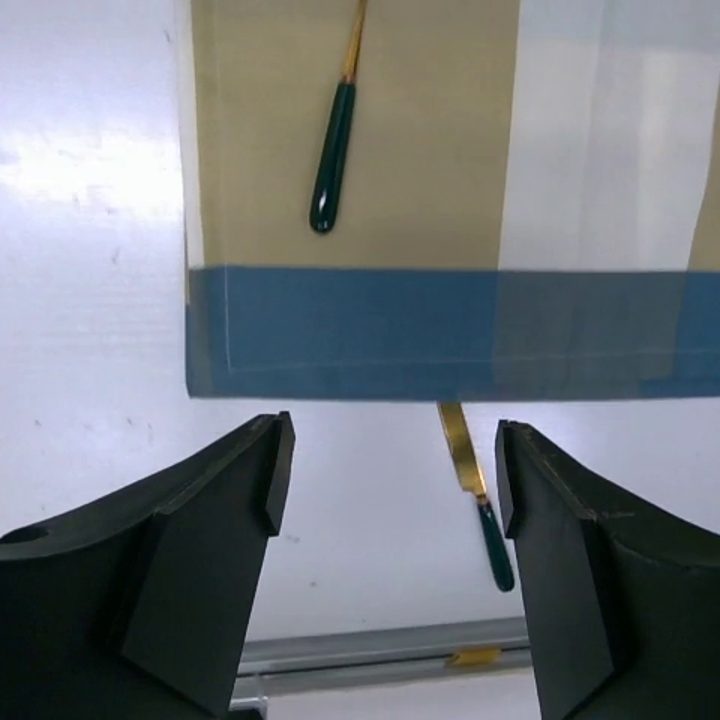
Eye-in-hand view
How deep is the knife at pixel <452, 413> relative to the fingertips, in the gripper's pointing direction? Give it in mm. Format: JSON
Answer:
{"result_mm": 147}
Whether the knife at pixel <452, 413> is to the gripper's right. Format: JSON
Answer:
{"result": true}
